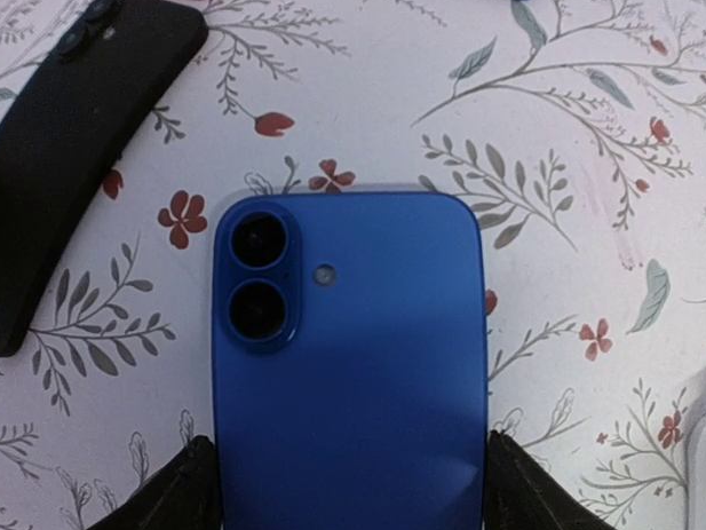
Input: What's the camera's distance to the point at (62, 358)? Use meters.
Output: 0.101 meters.
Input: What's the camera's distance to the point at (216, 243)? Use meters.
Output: 0.096 meters.
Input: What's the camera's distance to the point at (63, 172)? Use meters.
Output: 0.104 meters.
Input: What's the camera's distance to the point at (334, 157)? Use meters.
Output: 0.111 meters.
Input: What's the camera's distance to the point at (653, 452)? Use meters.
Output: 0.094 meters.
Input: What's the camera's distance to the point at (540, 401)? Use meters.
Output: 0.098 meters.
